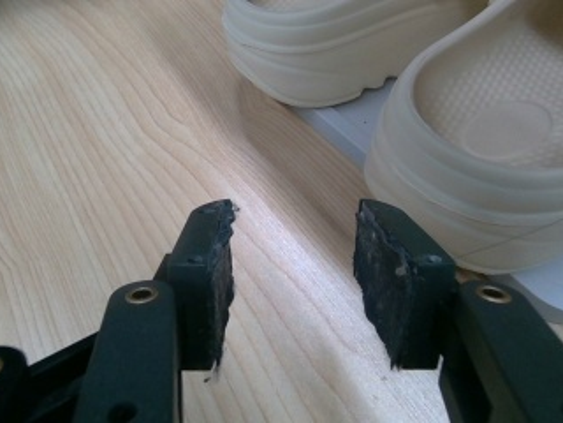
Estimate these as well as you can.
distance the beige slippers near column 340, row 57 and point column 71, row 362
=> Around 16.4 centimetres
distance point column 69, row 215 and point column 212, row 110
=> Around 10.0 centimetres
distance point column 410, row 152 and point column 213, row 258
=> Around 8.2 centimetres
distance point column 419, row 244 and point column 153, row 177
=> Around 16.0 centimetres
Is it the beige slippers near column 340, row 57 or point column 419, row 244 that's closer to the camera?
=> Point column 419, row 244
